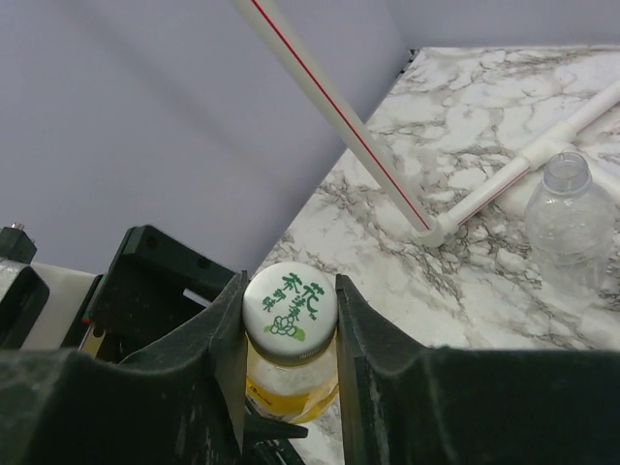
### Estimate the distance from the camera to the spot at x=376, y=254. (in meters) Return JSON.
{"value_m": 0.590}

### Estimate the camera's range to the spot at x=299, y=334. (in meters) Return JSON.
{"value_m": 0.115}

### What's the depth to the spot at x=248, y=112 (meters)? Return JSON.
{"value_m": 0.645}

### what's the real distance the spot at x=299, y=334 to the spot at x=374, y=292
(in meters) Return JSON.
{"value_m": 0.456}

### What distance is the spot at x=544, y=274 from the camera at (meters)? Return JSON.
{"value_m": 0.398}

